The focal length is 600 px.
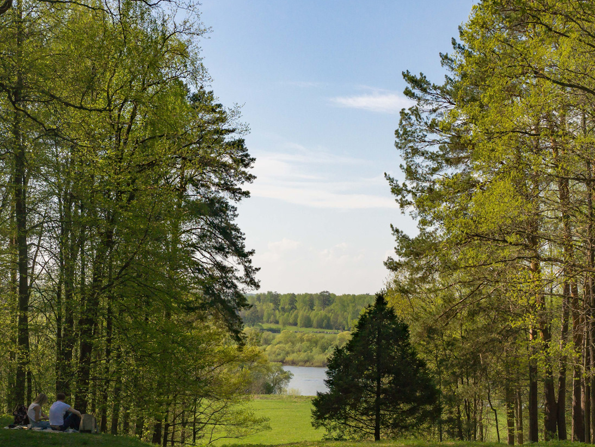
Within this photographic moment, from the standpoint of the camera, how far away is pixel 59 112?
13774 millimetres

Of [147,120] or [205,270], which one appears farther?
[205,270]

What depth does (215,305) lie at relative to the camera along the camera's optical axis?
22.6m

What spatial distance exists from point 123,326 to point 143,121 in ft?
20.2

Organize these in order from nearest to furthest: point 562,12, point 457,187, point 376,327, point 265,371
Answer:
point 562,12, point 457,187, point 376,327, point 265,371

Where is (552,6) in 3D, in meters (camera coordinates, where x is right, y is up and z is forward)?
(5.58, 4.73, 12.52)

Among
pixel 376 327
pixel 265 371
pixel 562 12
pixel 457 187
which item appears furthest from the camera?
pixel 265 371

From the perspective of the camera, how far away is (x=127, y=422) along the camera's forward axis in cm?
2285

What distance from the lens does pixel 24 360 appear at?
17.6 meters

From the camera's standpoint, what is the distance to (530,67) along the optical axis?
13.4m

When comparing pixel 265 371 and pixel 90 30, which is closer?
pixel 90 30

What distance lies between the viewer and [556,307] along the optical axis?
56.7 ft

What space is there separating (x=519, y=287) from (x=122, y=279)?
34.4 feet

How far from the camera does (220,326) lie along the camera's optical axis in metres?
23.8

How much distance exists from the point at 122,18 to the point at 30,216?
10.1m

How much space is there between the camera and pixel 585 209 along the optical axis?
569 inches

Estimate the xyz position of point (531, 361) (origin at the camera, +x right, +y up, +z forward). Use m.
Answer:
(7.24, -4.25, 17.72)

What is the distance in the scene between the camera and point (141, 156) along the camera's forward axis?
17.1 m

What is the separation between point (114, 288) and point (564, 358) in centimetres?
1261

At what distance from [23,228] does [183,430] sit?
590 inches

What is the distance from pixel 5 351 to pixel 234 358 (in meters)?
9.57

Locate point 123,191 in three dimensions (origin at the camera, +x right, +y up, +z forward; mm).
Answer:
(-4610, 863, 16580)
